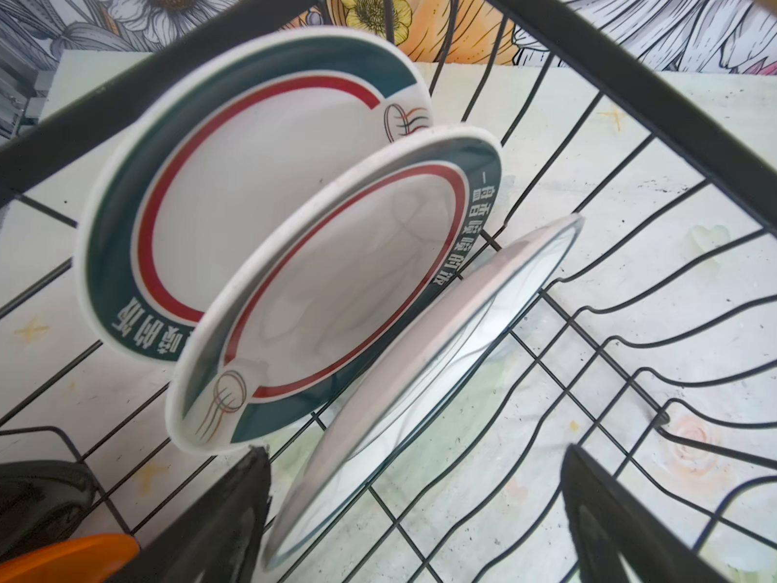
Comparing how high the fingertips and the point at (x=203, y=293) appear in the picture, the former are lower.
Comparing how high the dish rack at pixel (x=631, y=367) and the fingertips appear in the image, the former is higher.
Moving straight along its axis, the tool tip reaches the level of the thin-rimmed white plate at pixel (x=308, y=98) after 8 centimetres.
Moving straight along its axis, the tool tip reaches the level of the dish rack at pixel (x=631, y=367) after 13 centimetres.
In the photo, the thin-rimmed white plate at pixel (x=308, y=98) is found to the left of the gripper.
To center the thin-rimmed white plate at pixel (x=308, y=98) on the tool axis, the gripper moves 4 centimetres to the left and 9 centimetres up.
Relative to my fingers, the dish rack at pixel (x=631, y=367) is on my right.
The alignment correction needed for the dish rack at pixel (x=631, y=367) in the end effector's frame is 17 centimetres to the right and 8 centimetres down.
